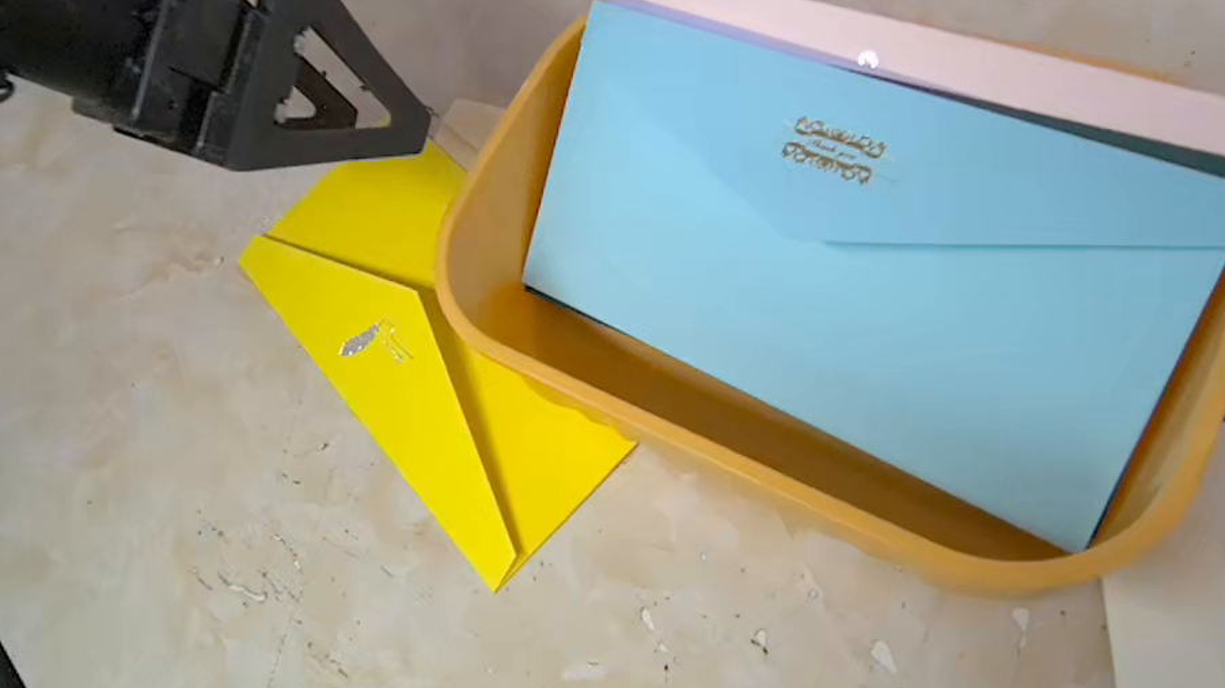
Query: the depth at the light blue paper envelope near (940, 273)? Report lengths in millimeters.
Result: The depth is 292mm.
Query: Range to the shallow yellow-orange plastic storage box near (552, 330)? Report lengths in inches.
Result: Estimated at 15.1in.
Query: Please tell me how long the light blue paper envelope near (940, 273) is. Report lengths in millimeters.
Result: 221mm.
